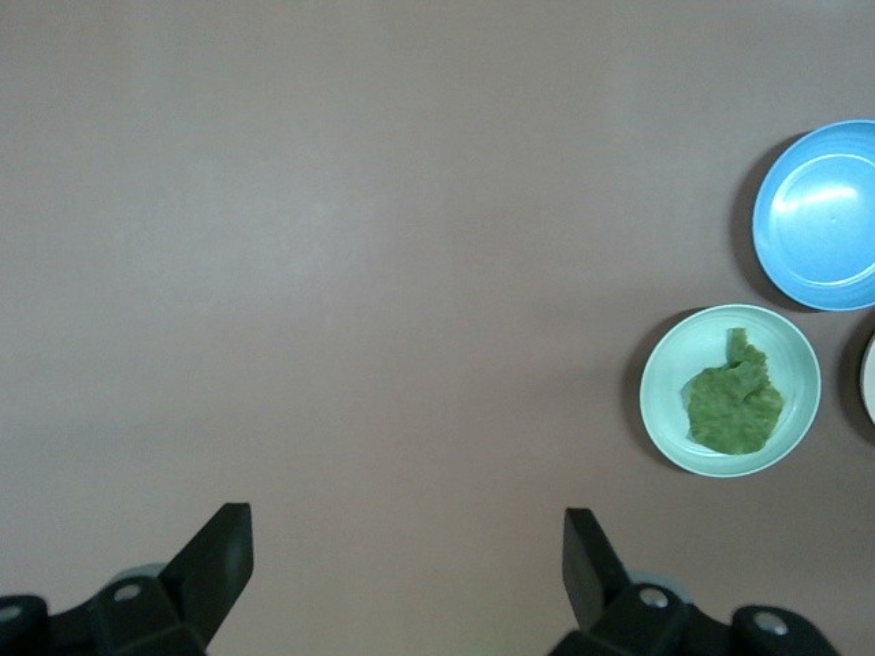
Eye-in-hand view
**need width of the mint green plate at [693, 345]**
19.7 cm

